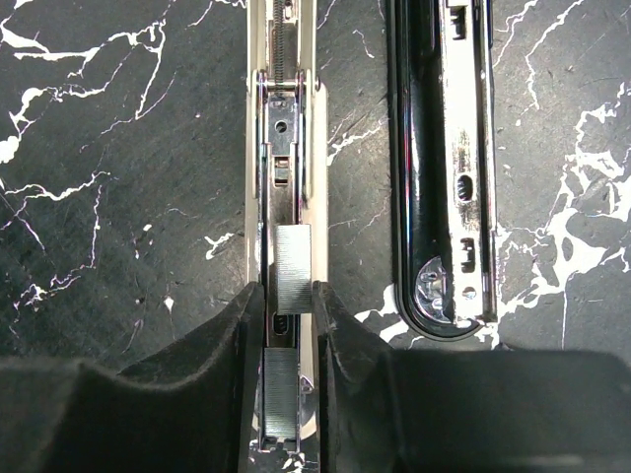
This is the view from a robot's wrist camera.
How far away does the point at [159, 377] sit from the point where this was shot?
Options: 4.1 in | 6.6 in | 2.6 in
2.6 in
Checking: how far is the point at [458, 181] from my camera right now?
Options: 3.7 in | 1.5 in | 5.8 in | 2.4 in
5.8 in
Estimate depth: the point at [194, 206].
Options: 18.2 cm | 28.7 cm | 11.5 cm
18.2 cm
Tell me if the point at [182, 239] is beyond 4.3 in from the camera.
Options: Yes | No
Yes
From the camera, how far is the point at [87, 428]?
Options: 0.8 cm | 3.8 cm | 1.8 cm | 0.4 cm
3.8 cm
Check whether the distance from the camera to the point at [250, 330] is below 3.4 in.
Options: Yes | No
No
